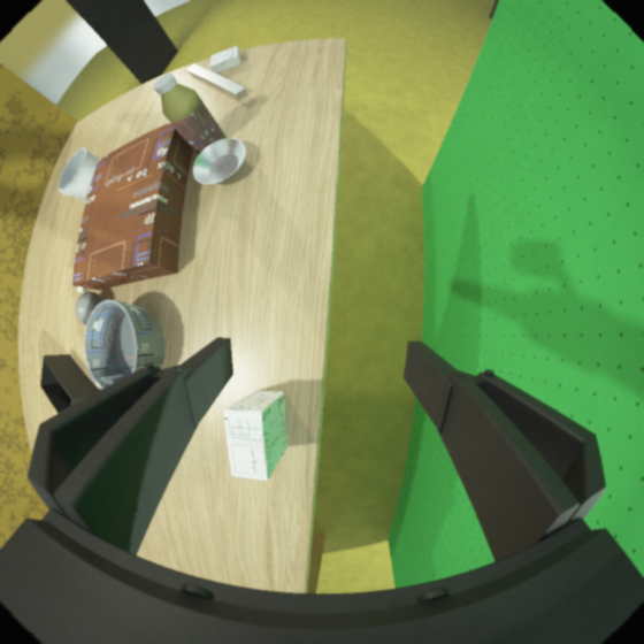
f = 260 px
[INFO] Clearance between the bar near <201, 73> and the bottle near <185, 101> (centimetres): 7.8 cm
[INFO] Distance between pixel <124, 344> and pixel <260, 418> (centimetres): 27.7 cm
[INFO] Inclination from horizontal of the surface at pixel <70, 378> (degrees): 90°
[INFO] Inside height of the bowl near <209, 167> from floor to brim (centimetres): 1.9 cm
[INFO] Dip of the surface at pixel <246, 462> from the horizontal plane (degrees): 0°
